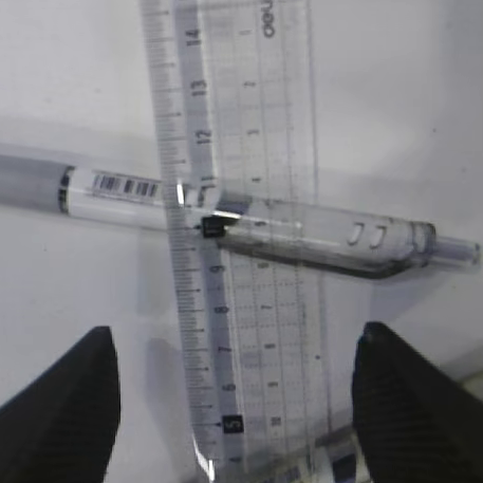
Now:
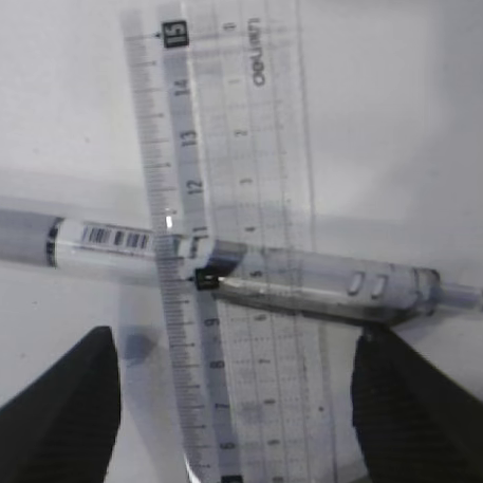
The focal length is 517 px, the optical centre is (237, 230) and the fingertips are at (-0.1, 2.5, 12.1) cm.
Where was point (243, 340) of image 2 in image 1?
[246, 287]
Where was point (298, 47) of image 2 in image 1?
[306, 2]
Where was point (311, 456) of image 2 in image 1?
[307, 399]
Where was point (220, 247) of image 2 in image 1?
[226, 197]
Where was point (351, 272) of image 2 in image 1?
[351, 223]
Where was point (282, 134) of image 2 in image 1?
[289, 87]
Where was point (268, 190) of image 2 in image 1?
[275, 142]
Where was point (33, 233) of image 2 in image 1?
[45, 180]
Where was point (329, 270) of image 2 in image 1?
[330, 221]
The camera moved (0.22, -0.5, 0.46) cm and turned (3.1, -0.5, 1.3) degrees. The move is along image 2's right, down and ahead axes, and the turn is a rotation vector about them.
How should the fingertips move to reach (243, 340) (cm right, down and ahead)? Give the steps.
Match in image 1: (246, 287)
Lens distortion: small
With the camera's turn undone = (246, 287) rotated by (-3.1, 0.5, -1.3) degrees = (252, 315)
Shift in y = 315 - 340 = -25 px
Pixels from centre = 315 - 230 = 85 px
Depth = (focal length * move down - pixels from centre * move ahead) / shift = (517 * (-0.5) - 85 * 0.46) / (-25) = (-258.5 - 39.1) / (-25) = -297.6 / (-25) = 11.9 cm
Right of the camera = (x - centre x) * depth / focal length = (243 - 237) * 11.9 / 517 = 0.1 cm
Down from the camera = (y - centre y) * depth / focal length = (340 - 230) * 11.9 / 517 = 2.5 cm
From the fingertips = (right, down, depth) - fingertips = (0.1, 2.5, 11.9) - (-0.1, 2.5, 12.1) = (0.2, 0.0, -0.2) cm
Between the fingers? yes
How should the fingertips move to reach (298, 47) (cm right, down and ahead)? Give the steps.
Match in image 1: (306, 2)
Lens distortion: small
With the camera's turn undone = (306, 2) rotated by (-3.1, 0.5, -1.3) degrees = (304, 33)
Shift in y = 33 - 47 = -14 px
Pixels from centre = 33 - 230 = -197 px
Depth = (focal length * move down - pixels from centre * move ahead) / shift = (517 * (-0.5) - (-197) * 0.46) / (-14) = (-258.5 - (-90.62)) / (-14) = -167.88 / (-14) = 12.0 cm
Right of the camera = (x - centre x) * depth / focal length = (298 - 237) * 12.0 / 517 = 1.4 cm
Down from the camera = (y - centre y) * depth / focal length = (47 - 230) * 12.0 / 517 = -4.2 cm
From the fingertips = (right, down, depth) - fingertips = (1.4, -4.2, 12.0) - (-0.1, 2.5, 12.1) = (1.5, -6.7, -0.1) cm
Between the fingers? no
